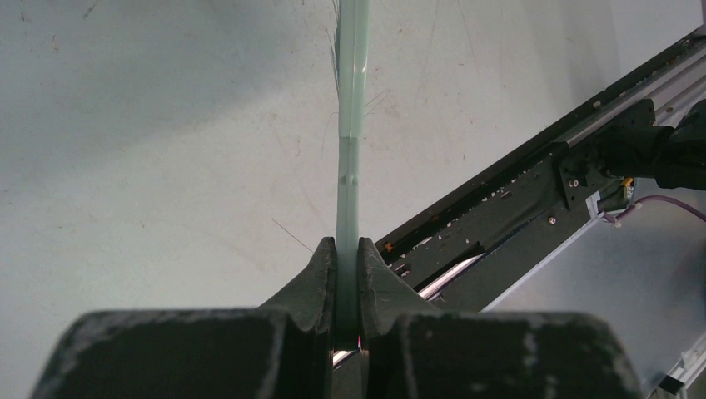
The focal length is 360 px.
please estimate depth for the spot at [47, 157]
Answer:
That's 23.7 centimeters.
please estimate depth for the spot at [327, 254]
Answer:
That's 11.4 centimeters.
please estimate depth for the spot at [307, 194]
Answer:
That's 31.6 centimeters.
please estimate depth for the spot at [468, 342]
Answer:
That's 3.3 centimeters.
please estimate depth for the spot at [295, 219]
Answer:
That's 31.4 centimeters.
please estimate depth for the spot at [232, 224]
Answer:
That's 29.3 centimeters.
